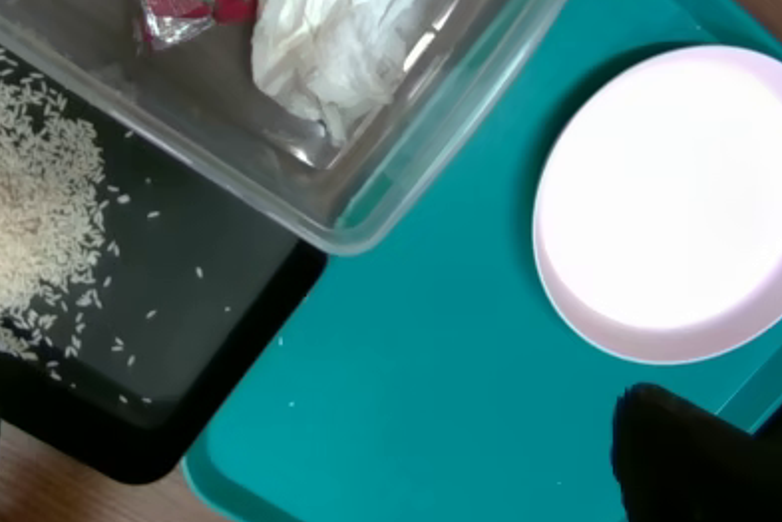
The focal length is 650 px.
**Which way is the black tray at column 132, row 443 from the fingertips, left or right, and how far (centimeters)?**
It's 10.6cm left.

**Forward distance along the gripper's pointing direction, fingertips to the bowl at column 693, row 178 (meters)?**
0.273m.

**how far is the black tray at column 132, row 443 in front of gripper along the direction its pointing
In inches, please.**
Still 8.1in.

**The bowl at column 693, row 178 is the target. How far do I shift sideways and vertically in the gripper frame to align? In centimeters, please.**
The gripper should go 22.8cm right and 9.5cm down.

